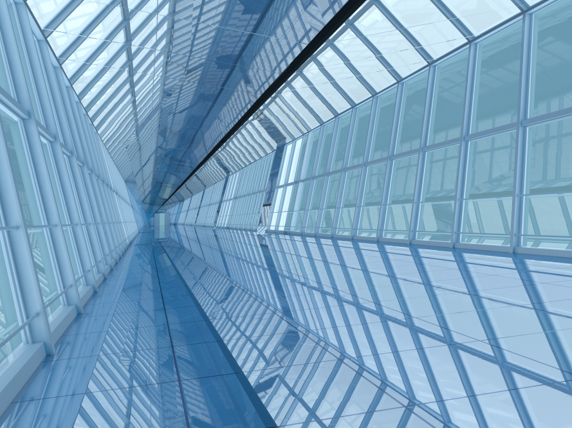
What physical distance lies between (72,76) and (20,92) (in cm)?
711

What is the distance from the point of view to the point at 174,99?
561 inches

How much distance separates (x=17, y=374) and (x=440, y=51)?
11316 millimetres

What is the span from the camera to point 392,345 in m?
4.24

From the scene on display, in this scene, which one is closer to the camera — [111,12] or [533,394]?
[533,394]

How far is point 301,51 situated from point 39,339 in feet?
21.4

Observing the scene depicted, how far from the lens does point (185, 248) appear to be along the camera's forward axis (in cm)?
1899

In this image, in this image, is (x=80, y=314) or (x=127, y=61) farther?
(x=127, y=61)

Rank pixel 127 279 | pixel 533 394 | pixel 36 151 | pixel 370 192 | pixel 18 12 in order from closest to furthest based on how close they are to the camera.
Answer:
1. pixel 533 394
2. pixel 36 151
3. pixel 18 12
4. pixel 127 279
5. pixel 370 192

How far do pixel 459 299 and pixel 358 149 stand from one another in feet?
105

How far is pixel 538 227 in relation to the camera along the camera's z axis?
41.8 metres

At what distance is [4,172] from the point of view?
4561 mm

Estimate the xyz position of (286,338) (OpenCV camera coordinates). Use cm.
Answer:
(0, 90, 468)

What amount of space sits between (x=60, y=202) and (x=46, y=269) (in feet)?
5.12

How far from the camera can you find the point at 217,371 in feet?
12.7

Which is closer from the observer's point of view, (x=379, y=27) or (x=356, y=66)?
(x=379, y=27)

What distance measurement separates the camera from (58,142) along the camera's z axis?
27.5 ft

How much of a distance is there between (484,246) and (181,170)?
24.9 metres

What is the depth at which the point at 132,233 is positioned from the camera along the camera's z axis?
2462cm

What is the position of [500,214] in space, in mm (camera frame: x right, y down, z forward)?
(14871, -47, 39980)

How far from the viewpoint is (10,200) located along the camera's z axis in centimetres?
457

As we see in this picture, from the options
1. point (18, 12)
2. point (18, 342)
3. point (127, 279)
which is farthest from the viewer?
point (18, 342)

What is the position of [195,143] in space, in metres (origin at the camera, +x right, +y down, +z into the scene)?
(-3.55, -2.67, 21.72)
